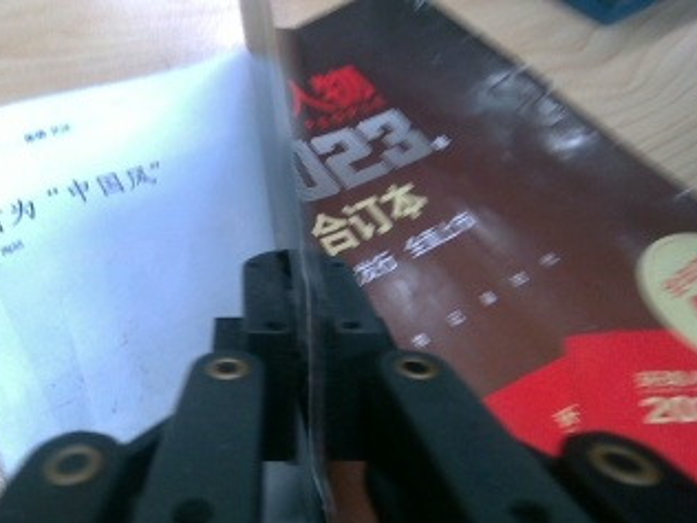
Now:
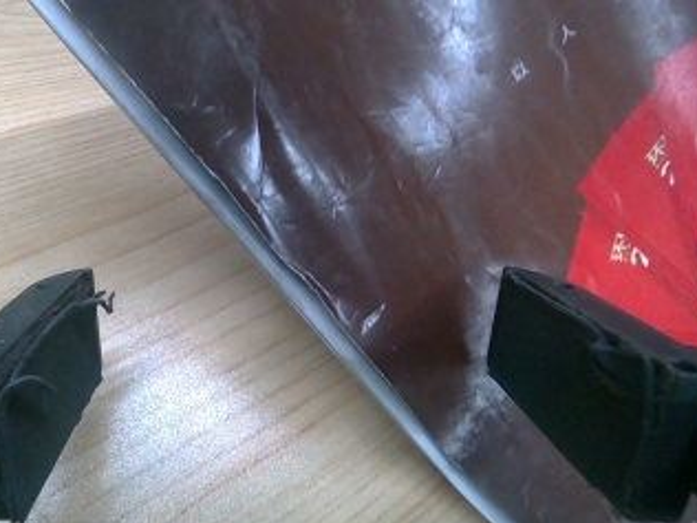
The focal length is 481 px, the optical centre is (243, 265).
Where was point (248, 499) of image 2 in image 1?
out of view
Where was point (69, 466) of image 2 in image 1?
out of view
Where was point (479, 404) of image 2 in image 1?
hidden
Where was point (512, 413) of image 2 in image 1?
hidden
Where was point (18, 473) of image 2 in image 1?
on the gripper
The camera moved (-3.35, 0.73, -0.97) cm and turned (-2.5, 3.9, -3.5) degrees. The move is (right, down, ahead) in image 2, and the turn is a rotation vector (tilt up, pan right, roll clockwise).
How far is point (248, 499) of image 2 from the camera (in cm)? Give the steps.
Same point in image 1: out of view, so can't triangulate
Estimated depth ≈ 10.6 cm
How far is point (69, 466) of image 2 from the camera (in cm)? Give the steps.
Same point in image 1: out of view, so can't triangulate
Estimated depth ≈ 10.4 cm
